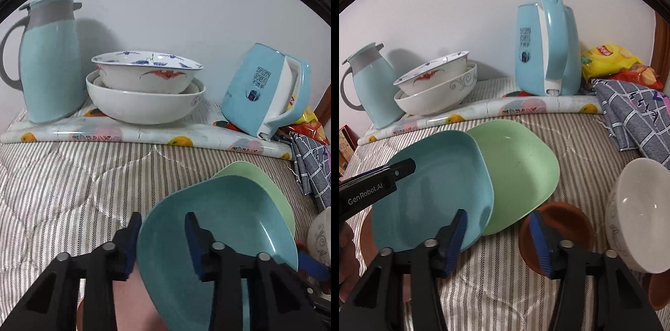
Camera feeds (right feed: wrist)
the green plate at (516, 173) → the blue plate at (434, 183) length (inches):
4.0
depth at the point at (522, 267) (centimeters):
13.5
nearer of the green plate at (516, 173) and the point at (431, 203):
point at (431, 203)
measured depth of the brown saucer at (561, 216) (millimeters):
142
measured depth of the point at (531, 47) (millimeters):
218
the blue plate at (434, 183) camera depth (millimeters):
172
